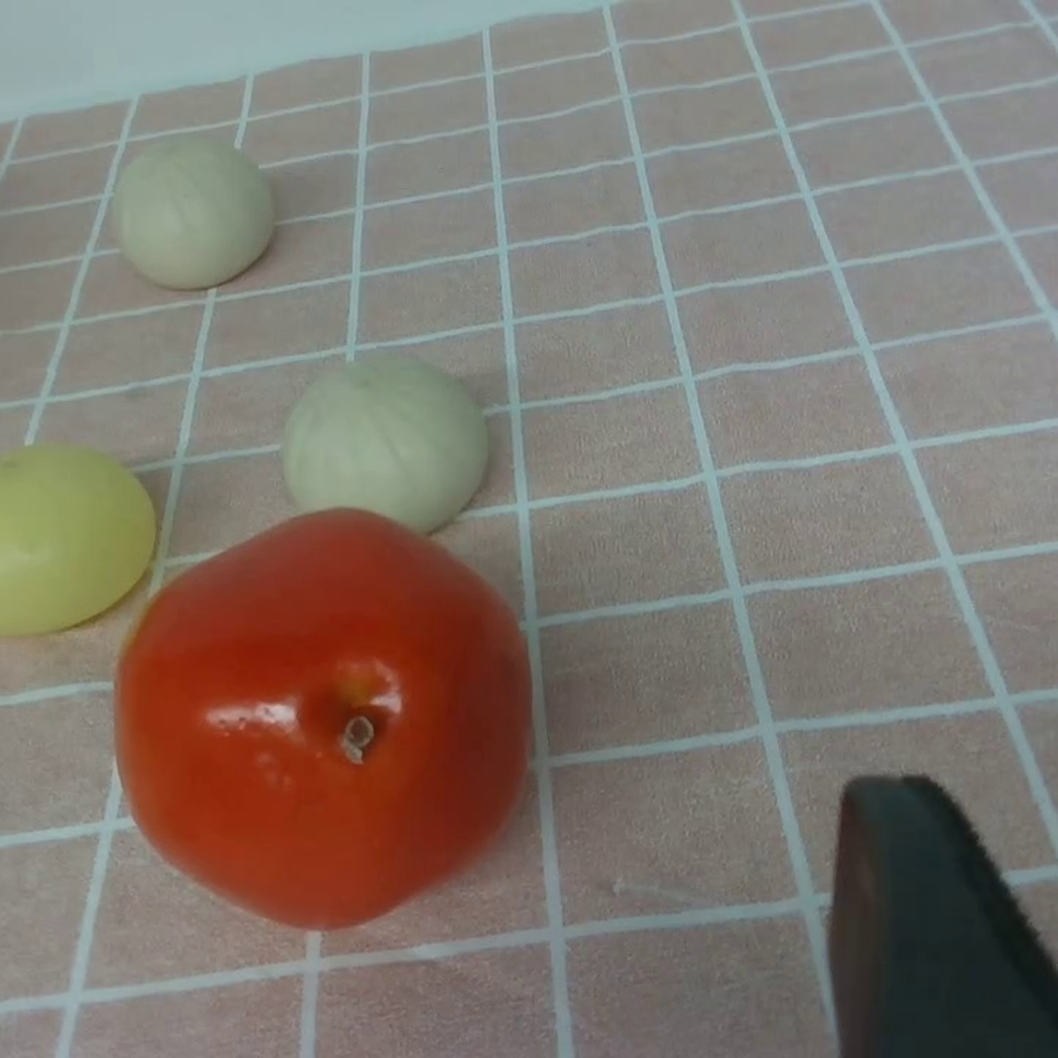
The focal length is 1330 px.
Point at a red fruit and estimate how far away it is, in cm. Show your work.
Location: (325, 711)
Edge pixels: (136, 816), (516, 626)
Span in pixels = sqrt((516 - 136)^2 + (816 - 626)^2) = 425 px
True span ≈ 7.7 cm
Depth = focal length * true span / span in pixels = 1330 * 7.7 / 425 = 24.1 cm
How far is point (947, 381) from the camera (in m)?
0.35
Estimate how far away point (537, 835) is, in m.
0.28
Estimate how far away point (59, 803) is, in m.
0.30
